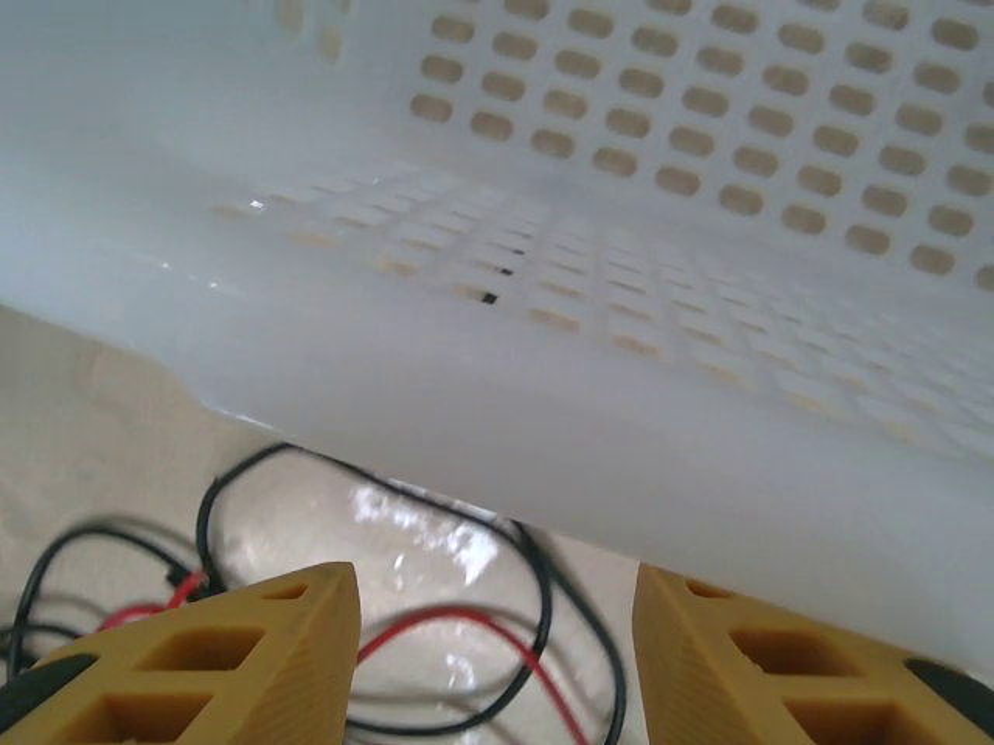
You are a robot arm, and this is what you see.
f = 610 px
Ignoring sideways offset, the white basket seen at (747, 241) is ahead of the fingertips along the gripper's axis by 7.7 cm.
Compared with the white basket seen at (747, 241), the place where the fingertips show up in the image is lower.
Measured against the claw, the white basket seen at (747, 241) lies right.
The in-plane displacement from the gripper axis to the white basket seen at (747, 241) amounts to 6.0 cm to the right and 3.4 cm up.
